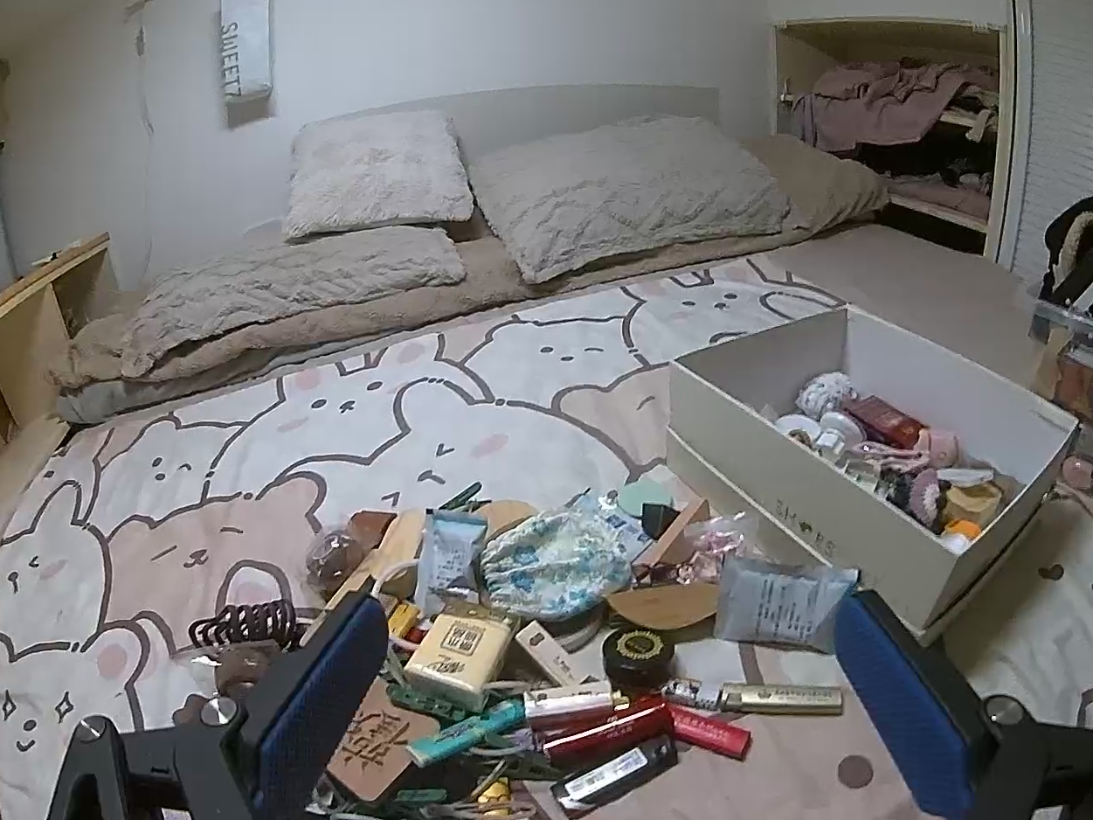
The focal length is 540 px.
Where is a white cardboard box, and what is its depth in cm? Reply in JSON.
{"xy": [750, 446], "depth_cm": 40.8}
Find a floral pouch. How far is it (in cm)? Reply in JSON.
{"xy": [555, 559], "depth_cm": 39.4}
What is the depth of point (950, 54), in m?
1.02
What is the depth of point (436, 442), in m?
0.59
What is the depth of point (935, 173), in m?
1.18
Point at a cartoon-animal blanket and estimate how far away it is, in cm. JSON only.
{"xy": [261, 455], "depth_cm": 59.3}
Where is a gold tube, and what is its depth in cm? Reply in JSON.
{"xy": [781, 699], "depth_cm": 31.0}
